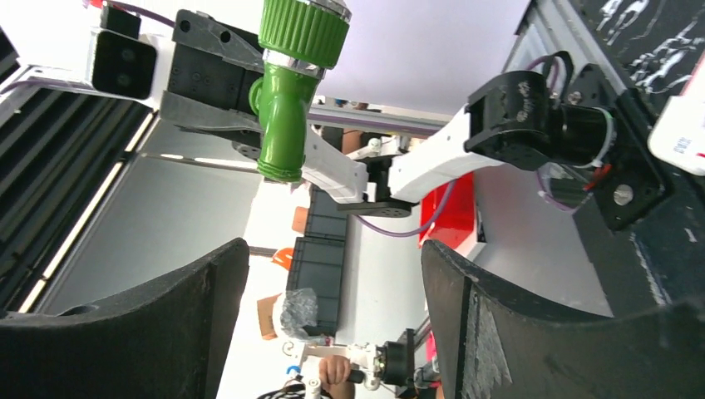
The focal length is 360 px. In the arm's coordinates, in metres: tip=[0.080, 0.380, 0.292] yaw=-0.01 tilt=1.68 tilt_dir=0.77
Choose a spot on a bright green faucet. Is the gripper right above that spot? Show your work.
Bright green faucet: at (278, 99)
Going straight down, the gripper lands: right of the image
Offset right in the image ≈ 0.064 m, ignoring height (the point only appears left of the landing spot because of the viewpoint)
Offset up in the image ≈ 0.046 m
Image right, in the arm's axes = (cos(yaw), sin(yaw)) = (cos(-0.01), sin(-0.01)) = (1.000, -0.010)
Image up, in the arm's axes = (-sin(yaw), cos(yaw)) = (0.010, 1.000)
Move = offset right × image right + offset up × image up = 0.064 × (1.000, -0.010) + 0.046 × (0.010, 1.000) = (0.064, 0.045) m
Goal = tip + move = (0.080, 0.380) + (0.064, 0.045) = (0.144, 0.425) m
Length of the move = √(0.064² + 0.045²) = 0.078 m
Lined up (within 0.02 m)? 0.078 ≥ 0.02, so no
